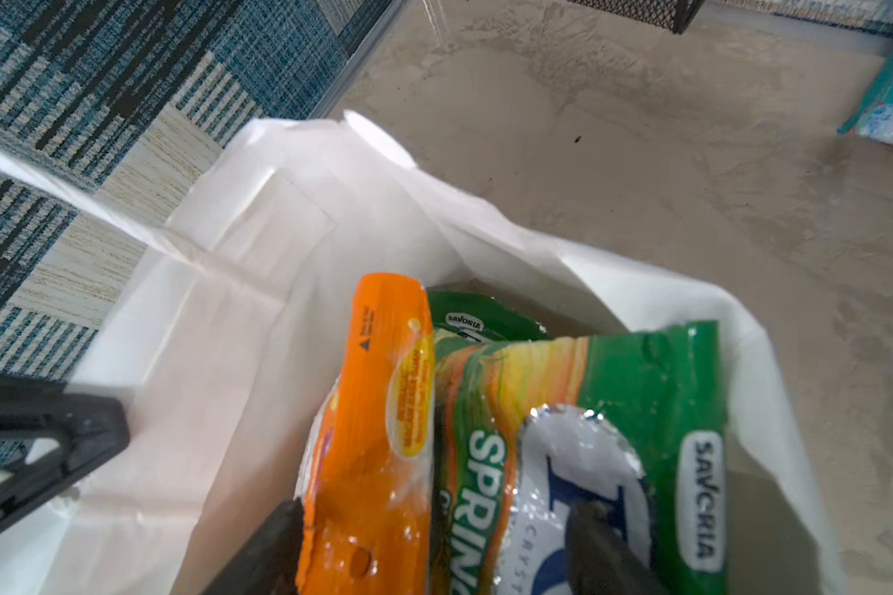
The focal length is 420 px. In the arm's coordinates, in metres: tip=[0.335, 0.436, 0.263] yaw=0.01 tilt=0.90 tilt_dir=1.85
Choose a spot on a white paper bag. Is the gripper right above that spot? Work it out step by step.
White paper bag: pixel (312, 207)
Spot straight below the gripper: (454, 525)
Offset right in the picture ≈ -0.050 m
Offset up in the picture ≈ 0.095 m
Picture right, in the arm's axes = (cos(yaw), sin(yaw)) = (cos(0.01), sin(0.01)) = (1.000, 0.010)
Picture up, in the arm's axes = (-sin(yaw), cos(yaw)) = (-0.010, 1.000)
Move = offset right * picture right + offset up * picture up = -0.050 * (1.000, 0.010) + 0.095 * (-0.010, 1.000) = (-0.051, 0.095) m
Target = tip + move = (0.335, 0.436) + (-0.051, 0.095) = (0.284, 0.531) m
Length of the move = sqrt((-0.051)^2 + 0.095^2) = 0.108 m
Lined up (within 0.02 m)? 0.108 >= 0.02, so no
